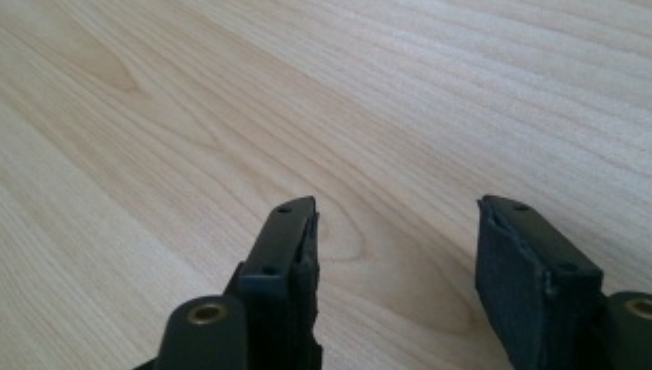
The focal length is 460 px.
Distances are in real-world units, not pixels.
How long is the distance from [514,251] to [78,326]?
15.4cm

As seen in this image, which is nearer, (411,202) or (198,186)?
(411,202)

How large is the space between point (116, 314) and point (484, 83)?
14.3cm

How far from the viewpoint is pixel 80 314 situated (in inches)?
6.54

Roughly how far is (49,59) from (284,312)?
0.663 feet

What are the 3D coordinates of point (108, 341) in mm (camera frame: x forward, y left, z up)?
(158, 73, -53)

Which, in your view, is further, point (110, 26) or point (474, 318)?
point (110, 26)

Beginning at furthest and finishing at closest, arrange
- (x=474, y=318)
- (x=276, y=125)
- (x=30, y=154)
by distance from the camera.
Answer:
(x=30, y=154) > (x=276, y=125) > (x=474, y=318)

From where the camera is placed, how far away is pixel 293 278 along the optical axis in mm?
73

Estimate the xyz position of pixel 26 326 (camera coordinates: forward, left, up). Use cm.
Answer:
(17.4, 11.0, -5.3)

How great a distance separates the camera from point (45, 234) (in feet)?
0.605

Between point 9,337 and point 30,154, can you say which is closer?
point 9,337

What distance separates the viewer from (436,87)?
13.9 centimetres

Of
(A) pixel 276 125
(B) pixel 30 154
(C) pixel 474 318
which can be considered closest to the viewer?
(C) pixel 474 318

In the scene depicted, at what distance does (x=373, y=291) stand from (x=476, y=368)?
0.034 metres

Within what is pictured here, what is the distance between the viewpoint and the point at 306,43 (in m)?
0.163

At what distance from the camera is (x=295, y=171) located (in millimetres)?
149

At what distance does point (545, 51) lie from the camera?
0.129 m

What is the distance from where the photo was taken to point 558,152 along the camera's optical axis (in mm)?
120

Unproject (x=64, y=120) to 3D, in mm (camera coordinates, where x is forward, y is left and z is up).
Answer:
(200, 109, 27)

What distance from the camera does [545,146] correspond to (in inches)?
4.78

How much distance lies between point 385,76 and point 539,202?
0.062 meters

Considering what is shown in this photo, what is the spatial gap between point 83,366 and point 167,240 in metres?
0.051
